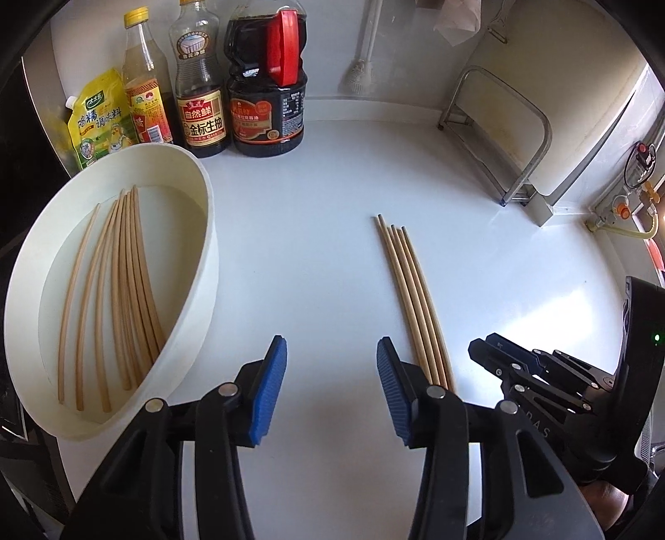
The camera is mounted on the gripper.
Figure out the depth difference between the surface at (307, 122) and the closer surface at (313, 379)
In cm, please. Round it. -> 16 centimetres
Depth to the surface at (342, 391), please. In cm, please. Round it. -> 19 centimetres
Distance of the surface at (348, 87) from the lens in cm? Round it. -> 33 centimetres
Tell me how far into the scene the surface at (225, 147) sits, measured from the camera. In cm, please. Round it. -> 31 centimetres
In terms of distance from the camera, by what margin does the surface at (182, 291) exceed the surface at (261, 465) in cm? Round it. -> 3 centimetres
